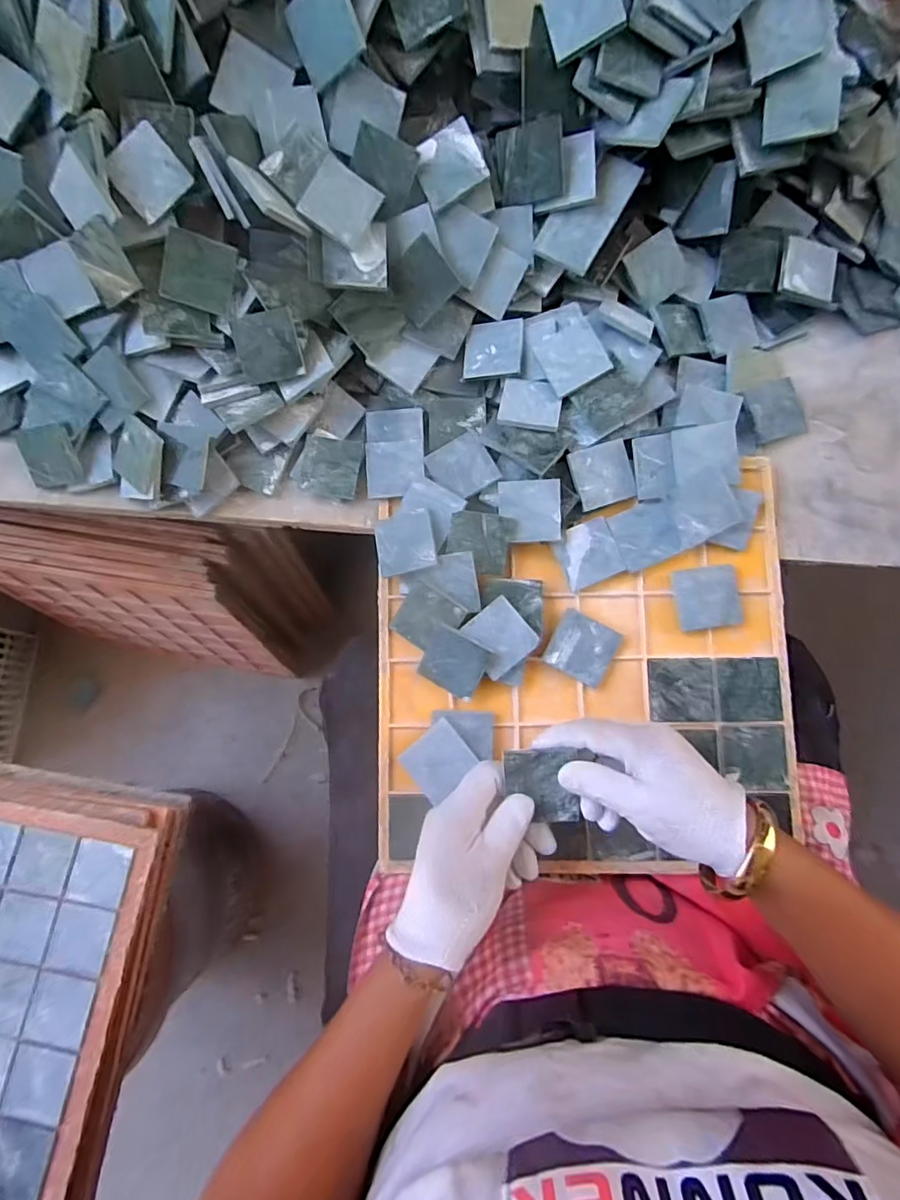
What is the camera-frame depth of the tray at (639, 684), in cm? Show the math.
Edge pixels: (378, 663), (788, 663)
True size across the view ≈ 32.7 cm
Size in pixels = 788 - 378 = 410 px
Focal length ≈ 530 px
Distance from the camera = focal length * true size / size in pixels = 530 * 32.7 / 410 = 42.3 cm
